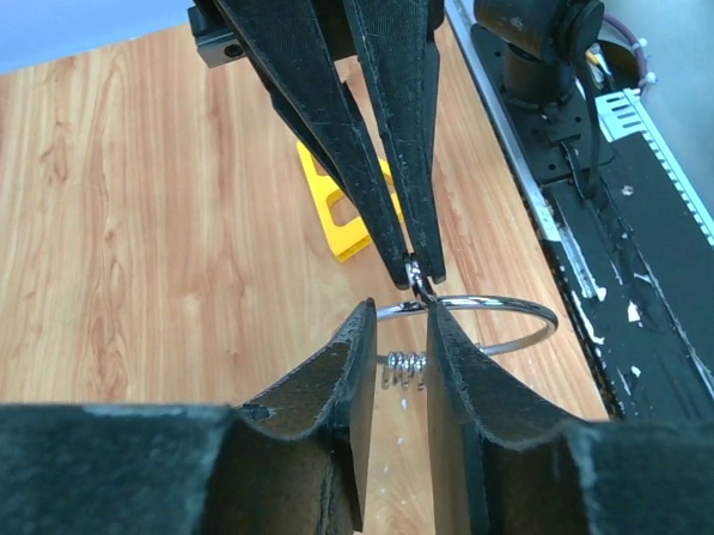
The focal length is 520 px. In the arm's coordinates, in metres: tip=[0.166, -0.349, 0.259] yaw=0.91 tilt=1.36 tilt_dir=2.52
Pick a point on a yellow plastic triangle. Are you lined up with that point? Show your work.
Yellow plastic triangle: at (349, 238)
Spot straight below the gripper: (459, 431)
Gap right in the picture ~ -0.082 m
Gap up in the picture ~ 0.150 m
Picture right, in the arm's axes = (cos(yaw), sin(yaw)) = (cos(0.91), sin(0.91)) = (0.614, 0.790)
Picture up, in the arm's axes = (-sin(yaw), cos(yaw)) = (-0.790, 0.614)
Move = gap right * picture right + gap up * picture up = -0.082 * (0.614, 0.790) + 0.150 * (-0.790, 0.614) = (-0.169, 0.027) m
Goal = tip + move = (0.166, -0.349) + (-0.169, 0.027) = (-0.003, -0.322) m
Distance to move = sqrt((-0.169)**2 + 0.027**2) = 0.171 m
Lined up (within 0.02 m)? 0.171 >= 0.02, so no
